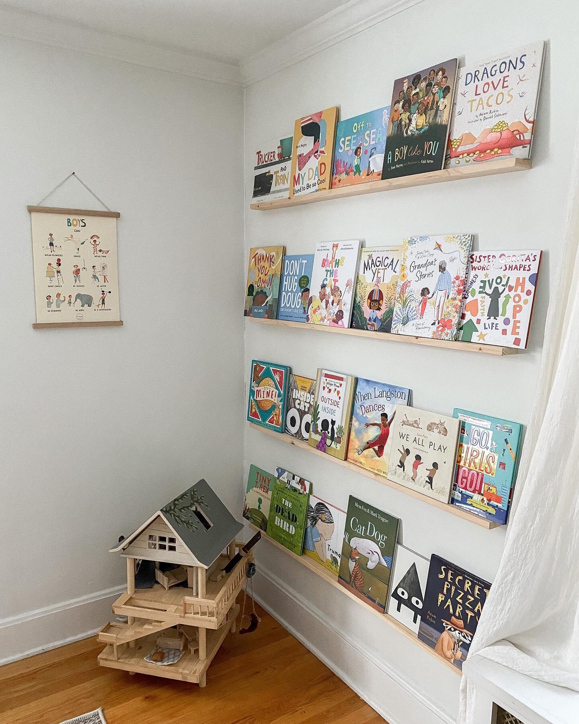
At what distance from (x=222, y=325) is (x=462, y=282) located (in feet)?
4.01

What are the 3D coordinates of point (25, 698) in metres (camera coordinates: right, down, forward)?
(-0.89, 1.14, 1.96)

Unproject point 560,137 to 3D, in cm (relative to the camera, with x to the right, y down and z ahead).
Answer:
(62, -51, 132)

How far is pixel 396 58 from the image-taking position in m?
1.74

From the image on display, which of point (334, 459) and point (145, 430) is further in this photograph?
point (145, 430)

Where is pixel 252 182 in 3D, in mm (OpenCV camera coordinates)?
(-157, -759, 2447)

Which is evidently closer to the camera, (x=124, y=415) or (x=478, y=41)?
(x=478, y=41)

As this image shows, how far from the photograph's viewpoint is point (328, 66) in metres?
2.00

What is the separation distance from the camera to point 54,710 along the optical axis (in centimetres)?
191

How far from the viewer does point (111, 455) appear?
90.4 inches

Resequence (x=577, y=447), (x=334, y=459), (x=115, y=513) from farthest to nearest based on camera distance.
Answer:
(x=115, y=513), (x=334, y=459), (x=577, y=447)

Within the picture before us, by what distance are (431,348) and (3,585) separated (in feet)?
5.71

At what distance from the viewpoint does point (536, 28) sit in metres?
1.36

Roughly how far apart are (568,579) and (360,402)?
80 cm

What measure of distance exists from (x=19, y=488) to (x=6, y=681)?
2.19 ft

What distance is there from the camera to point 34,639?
2195 millimetres

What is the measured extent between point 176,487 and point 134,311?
30.2 inches

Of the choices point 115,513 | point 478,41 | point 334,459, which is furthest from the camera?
point 115,513

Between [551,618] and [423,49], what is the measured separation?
5.04 feet

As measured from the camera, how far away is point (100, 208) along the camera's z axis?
215cm

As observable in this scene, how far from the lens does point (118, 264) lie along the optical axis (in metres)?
2.21

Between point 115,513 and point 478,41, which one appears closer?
point 478,41

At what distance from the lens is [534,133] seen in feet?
4.51
